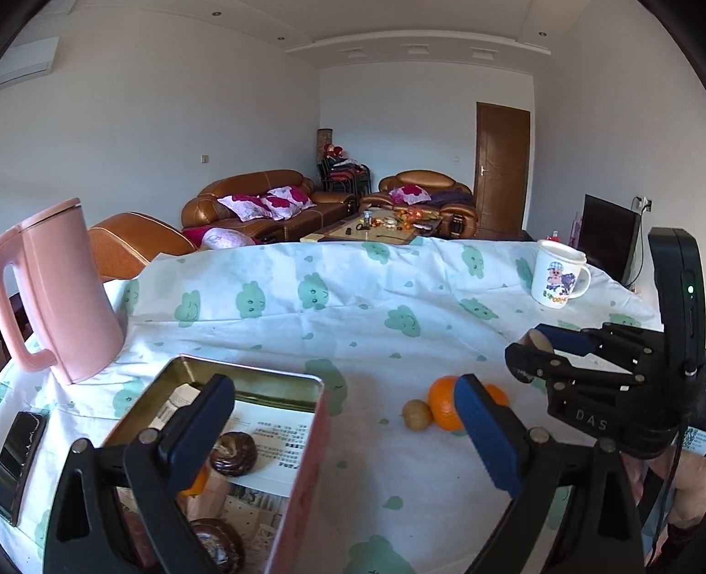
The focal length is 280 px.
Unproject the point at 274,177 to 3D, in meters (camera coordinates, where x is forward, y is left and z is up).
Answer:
(3.142, 0.942, 1.340)

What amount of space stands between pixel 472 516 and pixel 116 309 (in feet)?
1.69

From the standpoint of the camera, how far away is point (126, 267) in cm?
92.9

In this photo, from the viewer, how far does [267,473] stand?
0.540 feet

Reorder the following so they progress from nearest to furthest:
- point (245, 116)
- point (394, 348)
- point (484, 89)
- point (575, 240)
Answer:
point (394, 348)
point (575, 240)
point (245, 116)
point (484, 89)

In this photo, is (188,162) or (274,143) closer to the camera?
(188,162)

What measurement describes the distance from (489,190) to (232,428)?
453.2 cm

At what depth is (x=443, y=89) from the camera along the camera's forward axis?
337.7 cm

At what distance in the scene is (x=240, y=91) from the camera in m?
2.53

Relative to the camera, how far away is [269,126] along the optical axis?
3.16 metres

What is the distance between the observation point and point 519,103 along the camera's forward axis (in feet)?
9.97

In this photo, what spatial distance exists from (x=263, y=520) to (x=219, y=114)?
334.2cm

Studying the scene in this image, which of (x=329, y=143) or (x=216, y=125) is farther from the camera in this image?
(x=329, y=143)

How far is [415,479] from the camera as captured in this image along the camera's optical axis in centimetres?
16.5

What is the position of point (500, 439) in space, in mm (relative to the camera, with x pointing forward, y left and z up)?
(69, -47, -47)

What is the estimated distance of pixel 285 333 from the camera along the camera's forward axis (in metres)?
0.33

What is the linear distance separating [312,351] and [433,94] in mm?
4589

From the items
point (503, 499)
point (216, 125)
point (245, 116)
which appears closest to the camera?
point (503, 499)

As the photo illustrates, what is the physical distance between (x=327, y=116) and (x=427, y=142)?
5.763 ft

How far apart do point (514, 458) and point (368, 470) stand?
0.15 metres

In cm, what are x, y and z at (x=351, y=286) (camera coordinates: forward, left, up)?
(41.7, 0.3, 0.0)

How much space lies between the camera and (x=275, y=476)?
163 millimetres
